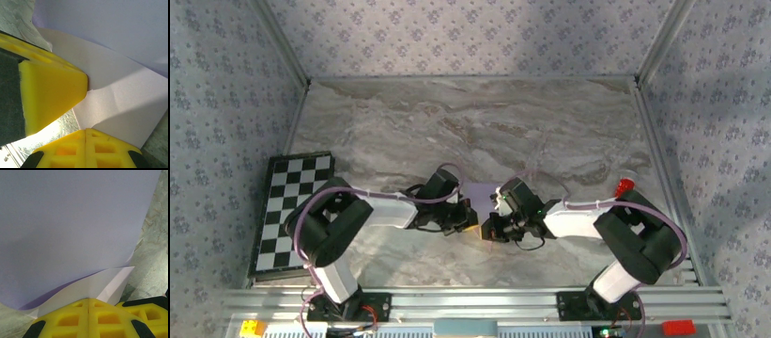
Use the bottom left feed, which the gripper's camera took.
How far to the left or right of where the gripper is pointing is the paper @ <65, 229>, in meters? 0.010 left
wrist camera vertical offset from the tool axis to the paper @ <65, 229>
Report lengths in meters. 0.055 up
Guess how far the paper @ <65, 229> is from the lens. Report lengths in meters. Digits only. 0.061
